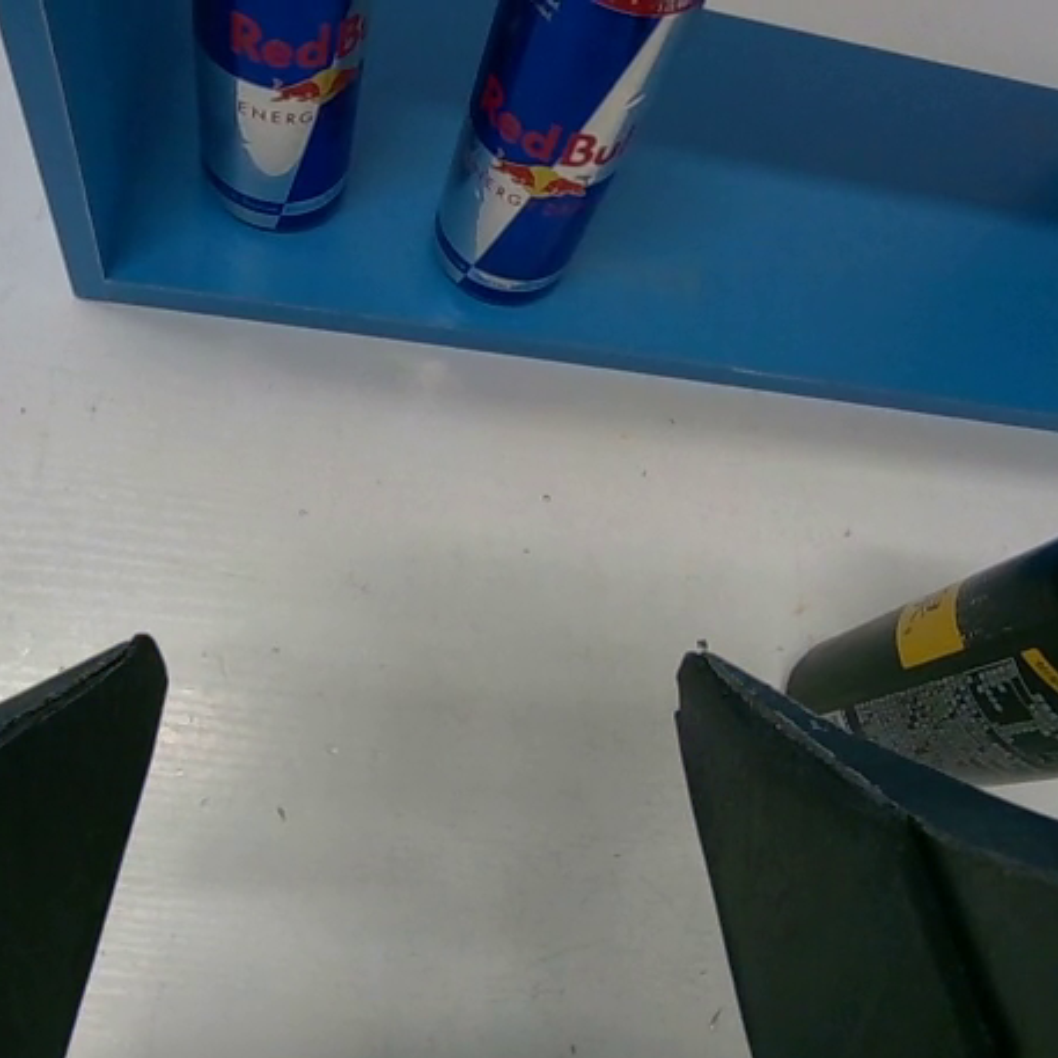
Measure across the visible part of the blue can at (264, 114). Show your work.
Physical size ≈ 5.0 cm
Edges: (200, 114), (355, 114)
Size in the image = 355 − 200 = 155 px
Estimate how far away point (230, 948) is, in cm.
25.8
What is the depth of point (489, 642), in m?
0.306
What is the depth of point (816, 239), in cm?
39.0
